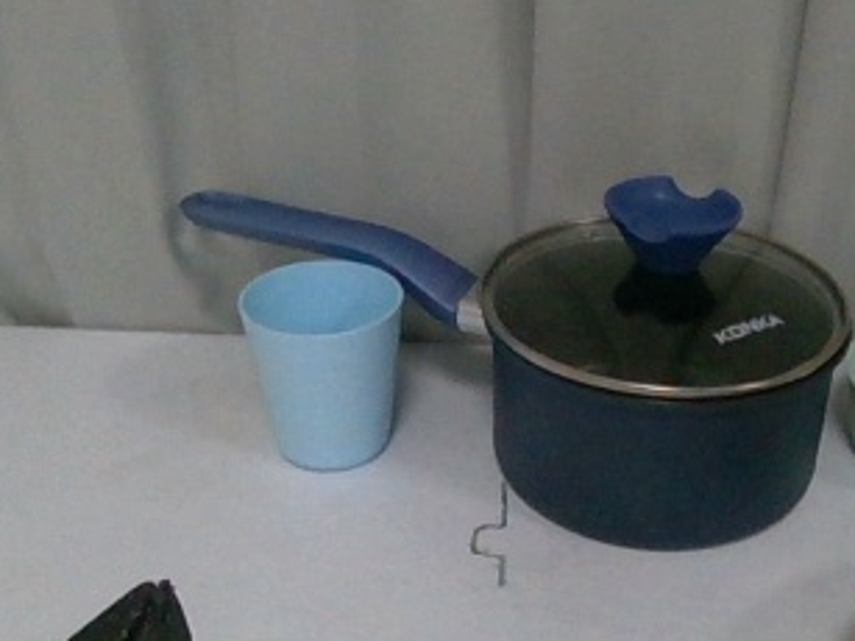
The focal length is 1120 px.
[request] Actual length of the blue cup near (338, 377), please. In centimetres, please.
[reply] approx. 10.4 cm
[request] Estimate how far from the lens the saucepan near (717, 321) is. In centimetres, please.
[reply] approx. 49.5 cm
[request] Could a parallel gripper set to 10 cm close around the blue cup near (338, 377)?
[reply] yes
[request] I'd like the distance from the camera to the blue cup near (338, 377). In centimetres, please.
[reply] approx. 51.5 cm
